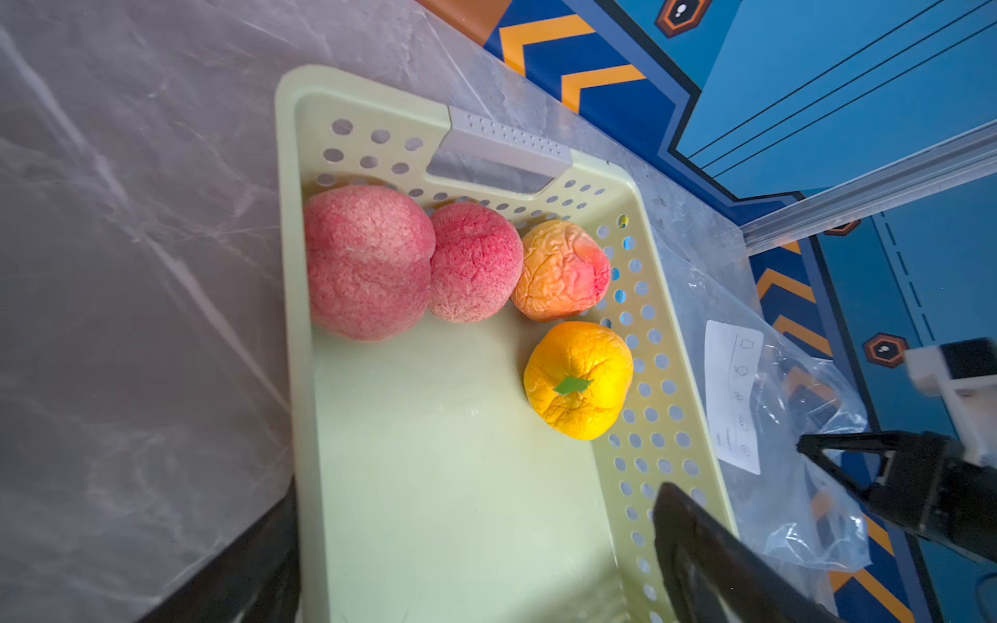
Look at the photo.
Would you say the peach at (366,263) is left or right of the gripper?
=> left
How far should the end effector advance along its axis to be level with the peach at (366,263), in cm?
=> about 7.4 centimeters
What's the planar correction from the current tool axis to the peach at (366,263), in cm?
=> 5.0 centimeters left / 3.7 centimeters up
